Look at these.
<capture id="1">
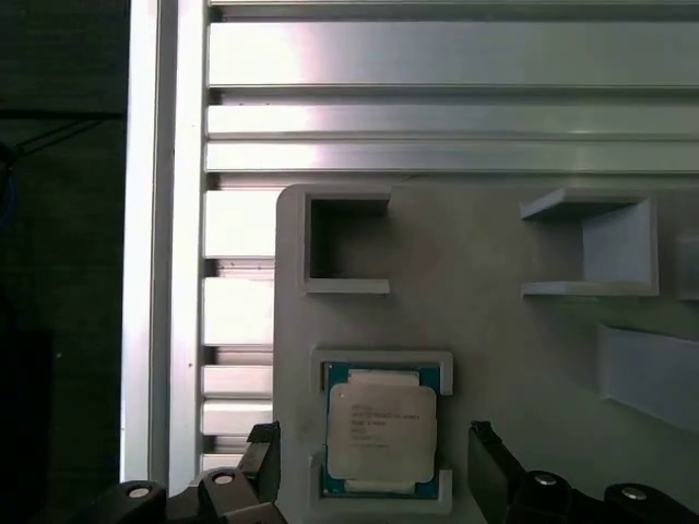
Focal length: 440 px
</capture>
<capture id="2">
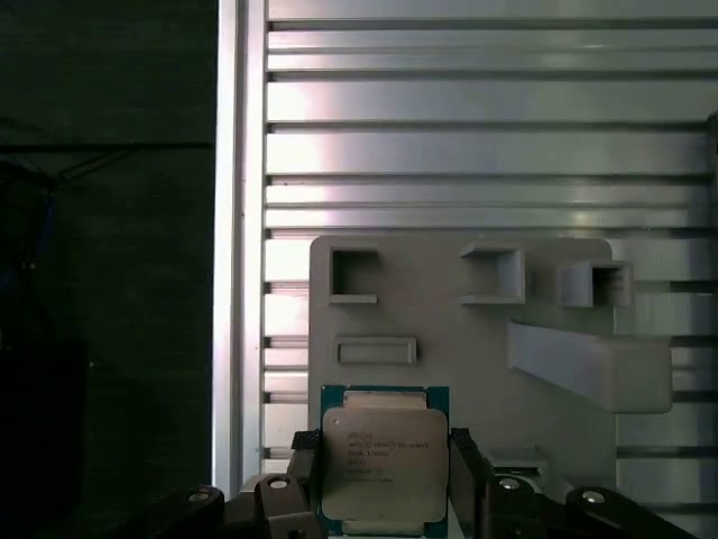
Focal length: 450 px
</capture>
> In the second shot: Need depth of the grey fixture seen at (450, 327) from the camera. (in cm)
Somewhere near 31.7 centimetres.
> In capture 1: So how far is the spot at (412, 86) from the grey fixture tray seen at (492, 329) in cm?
Just about 11.6 centimetres.
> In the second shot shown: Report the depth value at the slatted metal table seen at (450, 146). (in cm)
I'd say 33.1 centimetres.
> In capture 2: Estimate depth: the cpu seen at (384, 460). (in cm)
15.0 centimetres.
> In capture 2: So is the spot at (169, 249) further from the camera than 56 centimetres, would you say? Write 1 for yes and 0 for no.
1
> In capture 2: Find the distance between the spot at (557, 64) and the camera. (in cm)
Approximately 33.3 centimetres.
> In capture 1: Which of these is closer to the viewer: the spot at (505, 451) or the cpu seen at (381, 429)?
The spot at (505, 451) is closer.
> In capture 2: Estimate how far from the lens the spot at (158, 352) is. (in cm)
That's 115.4 centimetres.
